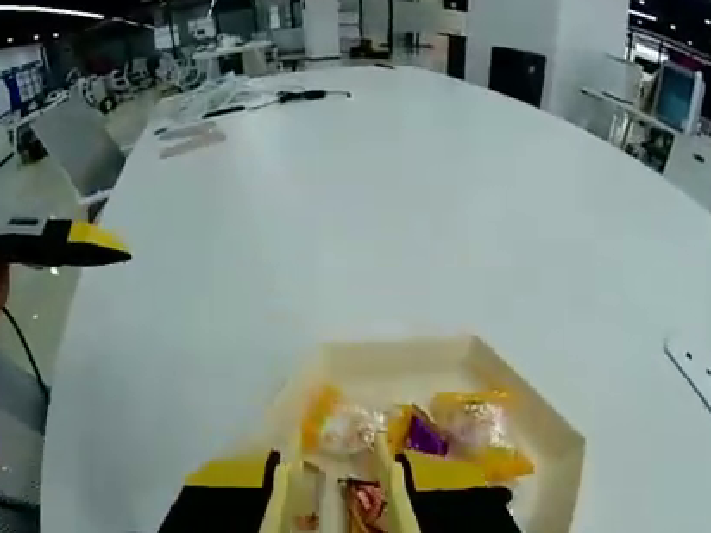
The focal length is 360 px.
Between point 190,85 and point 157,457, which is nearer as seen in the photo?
point 157,457

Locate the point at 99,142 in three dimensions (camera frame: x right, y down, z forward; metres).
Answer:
(-1.040, -0.539, 1.170)

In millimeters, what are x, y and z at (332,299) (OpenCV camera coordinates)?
(-21, 30, 333)

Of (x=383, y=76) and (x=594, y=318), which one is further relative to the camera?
(x=383, y=76)

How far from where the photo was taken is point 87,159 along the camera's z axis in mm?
1054

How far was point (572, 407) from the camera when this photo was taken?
0.235m

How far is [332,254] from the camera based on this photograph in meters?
0.386

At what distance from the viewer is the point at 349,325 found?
308mm

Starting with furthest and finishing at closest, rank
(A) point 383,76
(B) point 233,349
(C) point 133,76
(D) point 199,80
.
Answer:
(C) point 133,76 → (D) point 199,80 → (A) point 383,76 → (B) point 233,349

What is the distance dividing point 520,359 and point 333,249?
22.1 centimetres

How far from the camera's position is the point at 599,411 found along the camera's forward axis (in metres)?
0.229

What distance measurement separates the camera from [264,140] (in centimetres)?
69.1

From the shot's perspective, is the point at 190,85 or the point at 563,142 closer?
the point at 563,142

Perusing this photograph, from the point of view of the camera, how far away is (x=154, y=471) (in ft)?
0.642

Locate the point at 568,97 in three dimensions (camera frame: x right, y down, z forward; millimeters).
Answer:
(1615, -1315, 2216)

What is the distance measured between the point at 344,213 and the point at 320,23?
6.243 m

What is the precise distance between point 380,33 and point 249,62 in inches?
92.24

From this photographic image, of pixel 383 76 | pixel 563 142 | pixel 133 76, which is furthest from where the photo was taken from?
pixel 133 76

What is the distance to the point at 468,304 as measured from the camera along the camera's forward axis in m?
0.326

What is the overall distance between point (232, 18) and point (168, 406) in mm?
6778

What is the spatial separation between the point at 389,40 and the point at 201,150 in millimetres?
6109

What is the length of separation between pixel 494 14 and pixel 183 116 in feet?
9.014

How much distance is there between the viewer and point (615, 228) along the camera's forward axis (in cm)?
44.5
